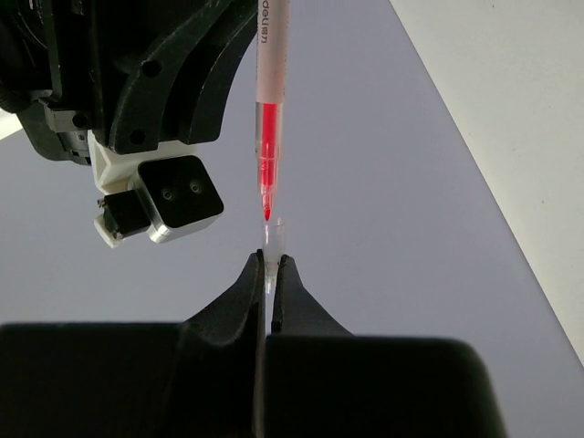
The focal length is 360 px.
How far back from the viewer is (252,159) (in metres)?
0.72

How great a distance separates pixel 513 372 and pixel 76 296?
844 mm

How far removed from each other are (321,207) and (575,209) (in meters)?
0.40

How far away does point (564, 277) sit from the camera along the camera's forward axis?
0.50 meters

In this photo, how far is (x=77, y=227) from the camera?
30.37 inches

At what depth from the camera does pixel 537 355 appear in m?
0.58

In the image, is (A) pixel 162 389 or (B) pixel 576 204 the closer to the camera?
(A) pixel 162 389

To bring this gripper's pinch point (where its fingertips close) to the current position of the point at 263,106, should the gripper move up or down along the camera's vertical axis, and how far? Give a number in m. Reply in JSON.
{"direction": "up", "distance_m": 0.056}

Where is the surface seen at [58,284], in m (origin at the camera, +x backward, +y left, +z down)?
(-0.760, 0.498, 0.135)

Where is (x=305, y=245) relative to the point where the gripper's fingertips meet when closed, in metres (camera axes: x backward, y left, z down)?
(-0.548, -0.034, 0.030)

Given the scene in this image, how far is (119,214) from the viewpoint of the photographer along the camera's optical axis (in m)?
0.19

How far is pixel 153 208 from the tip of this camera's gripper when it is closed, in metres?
0.08

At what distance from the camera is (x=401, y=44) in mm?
709

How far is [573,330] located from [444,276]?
0.20 meters

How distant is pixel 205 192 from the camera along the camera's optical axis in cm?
20.8

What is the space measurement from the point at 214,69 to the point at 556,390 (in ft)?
2.32

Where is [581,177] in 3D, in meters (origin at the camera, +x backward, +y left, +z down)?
(-0.380, -0.313, -0.047)

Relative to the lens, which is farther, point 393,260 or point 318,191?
point 318,191

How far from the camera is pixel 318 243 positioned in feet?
2.27

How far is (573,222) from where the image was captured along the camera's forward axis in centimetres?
42.7

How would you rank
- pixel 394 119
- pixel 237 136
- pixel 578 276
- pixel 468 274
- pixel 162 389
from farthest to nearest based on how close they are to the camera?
pixel 237 136 > pixel 394 119 > pixel 468 274 > pixel 578 276 > pixel 162 389

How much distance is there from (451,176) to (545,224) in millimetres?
191

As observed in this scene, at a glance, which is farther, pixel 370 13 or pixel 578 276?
pixel 370 13

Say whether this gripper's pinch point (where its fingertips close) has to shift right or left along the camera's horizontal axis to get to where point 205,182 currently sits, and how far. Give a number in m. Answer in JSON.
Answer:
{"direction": "left", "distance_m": 0.044}

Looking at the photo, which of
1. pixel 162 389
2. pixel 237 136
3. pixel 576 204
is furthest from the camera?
pixel 237 136

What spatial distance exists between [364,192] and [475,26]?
31.8cm

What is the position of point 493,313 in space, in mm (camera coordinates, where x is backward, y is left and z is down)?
(-606, -347, 158)
